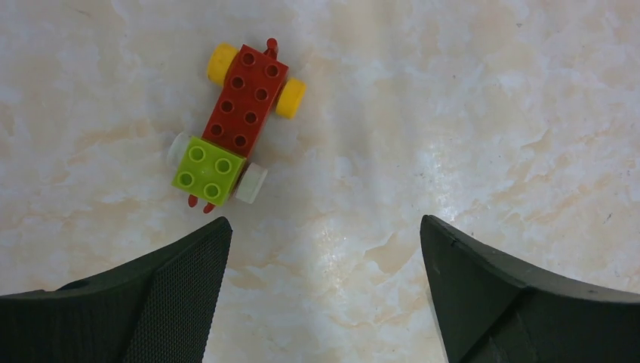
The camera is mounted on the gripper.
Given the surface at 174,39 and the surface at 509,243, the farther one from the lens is the surface at 509,243.
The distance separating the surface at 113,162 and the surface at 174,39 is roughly 9.7cm.
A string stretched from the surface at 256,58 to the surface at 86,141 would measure 13.6cm.
